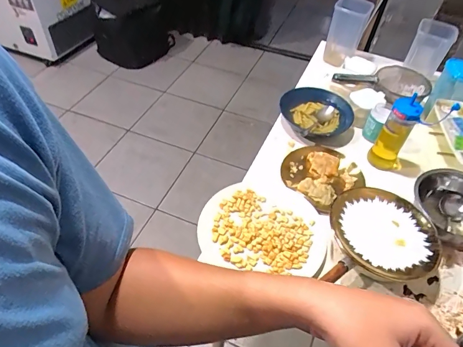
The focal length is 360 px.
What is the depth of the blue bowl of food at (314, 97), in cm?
98.0
